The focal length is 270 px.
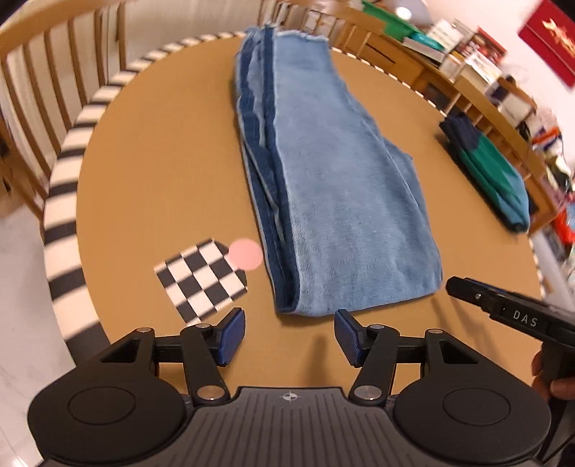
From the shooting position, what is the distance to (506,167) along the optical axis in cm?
49.0

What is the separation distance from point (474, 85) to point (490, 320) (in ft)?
3.107

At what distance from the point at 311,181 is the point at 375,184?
78mm

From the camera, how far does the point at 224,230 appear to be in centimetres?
20.7

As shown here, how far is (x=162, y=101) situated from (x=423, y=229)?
1.062ft

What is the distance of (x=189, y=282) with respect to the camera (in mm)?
178

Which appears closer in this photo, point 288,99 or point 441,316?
point 441,316

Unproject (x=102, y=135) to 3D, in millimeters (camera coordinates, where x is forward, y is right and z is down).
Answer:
(205, -192, -115)

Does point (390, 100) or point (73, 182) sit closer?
point (73, 182)

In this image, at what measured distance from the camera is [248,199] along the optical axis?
0.229 metres

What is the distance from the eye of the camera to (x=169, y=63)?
0.300 metres

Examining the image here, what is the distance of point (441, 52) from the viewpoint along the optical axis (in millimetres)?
715

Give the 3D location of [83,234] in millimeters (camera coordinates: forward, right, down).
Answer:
(161, -159, -11)

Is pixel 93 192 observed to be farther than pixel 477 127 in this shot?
No

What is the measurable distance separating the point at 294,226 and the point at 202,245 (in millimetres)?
71

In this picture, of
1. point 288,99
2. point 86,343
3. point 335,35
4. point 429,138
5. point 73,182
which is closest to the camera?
point 86,343

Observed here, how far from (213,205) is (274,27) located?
342 mm

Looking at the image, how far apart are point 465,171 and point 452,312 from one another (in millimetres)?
363

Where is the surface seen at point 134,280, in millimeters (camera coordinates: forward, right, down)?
(163, -108, 22)

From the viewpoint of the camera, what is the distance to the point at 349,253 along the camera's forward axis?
0.211 metres

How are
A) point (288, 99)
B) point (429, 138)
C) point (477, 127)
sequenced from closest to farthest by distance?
point (288, 99), point (429, 138), point (477, 127)

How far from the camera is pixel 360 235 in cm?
22.3

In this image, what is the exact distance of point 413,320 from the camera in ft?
0.741
